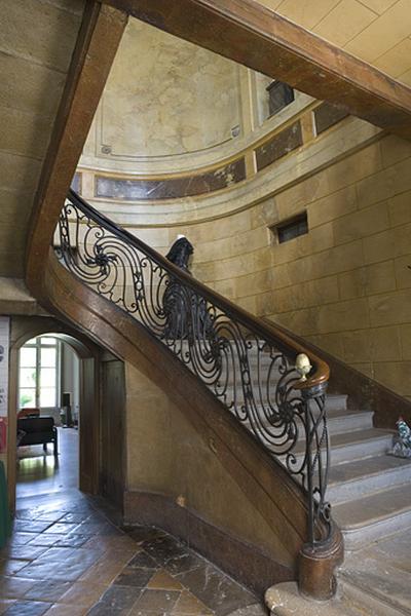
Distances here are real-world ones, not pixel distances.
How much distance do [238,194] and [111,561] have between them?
14.6ft

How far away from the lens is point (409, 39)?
2.30 metres

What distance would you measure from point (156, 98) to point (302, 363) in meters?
6.01

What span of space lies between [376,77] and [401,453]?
255 centimetres

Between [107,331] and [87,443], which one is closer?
[107,331]

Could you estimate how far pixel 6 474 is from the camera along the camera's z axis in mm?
4336

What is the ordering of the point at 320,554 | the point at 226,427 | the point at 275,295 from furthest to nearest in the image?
1. the point at 275,295
2. the point at 226,427
3. the point at 320,554

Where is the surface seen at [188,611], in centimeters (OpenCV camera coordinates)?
(-10, 175, 230)

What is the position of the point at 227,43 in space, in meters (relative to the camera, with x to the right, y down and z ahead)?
(0.11, -1.33, 2.01)

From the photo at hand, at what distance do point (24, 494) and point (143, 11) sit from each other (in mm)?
5303

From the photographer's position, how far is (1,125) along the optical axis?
1.96 meters

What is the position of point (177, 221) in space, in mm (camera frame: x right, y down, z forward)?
(-427, -1313, 6031)

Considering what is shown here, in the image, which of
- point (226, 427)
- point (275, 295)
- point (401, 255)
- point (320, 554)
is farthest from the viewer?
point (275, 295)

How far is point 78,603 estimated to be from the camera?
7.93ft

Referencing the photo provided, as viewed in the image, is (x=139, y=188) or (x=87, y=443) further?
(x=139, y=188)

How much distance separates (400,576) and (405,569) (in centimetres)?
8

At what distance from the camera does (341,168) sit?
4027 mm

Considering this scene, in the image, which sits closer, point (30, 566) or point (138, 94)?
point (30, 566)

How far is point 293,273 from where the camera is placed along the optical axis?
14.9 feet

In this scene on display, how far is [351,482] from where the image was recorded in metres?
2.44

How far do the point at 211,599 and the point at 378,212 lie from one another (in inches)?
128

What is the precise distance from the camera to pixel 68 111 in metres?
1.82

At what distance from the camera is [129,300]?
5855 millimetres
